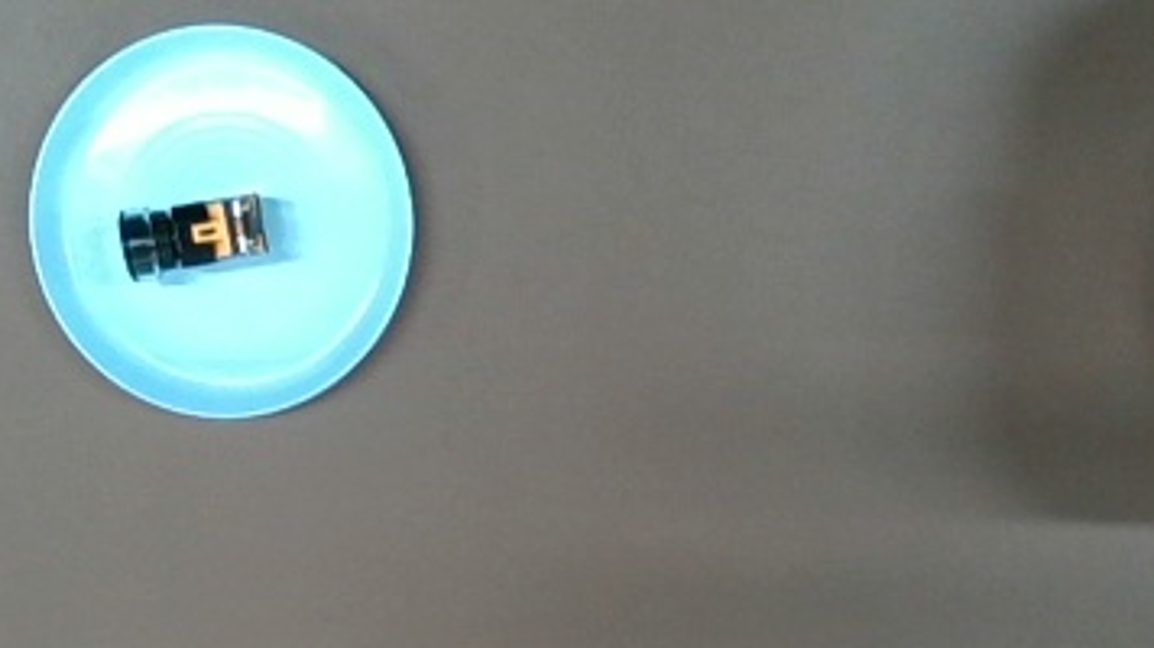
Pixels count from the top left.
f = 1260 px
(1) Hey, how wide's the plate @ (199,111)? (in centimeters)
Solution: 18.4 cm.
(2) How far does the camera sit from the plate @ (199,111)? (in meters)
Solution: 0.605 m.
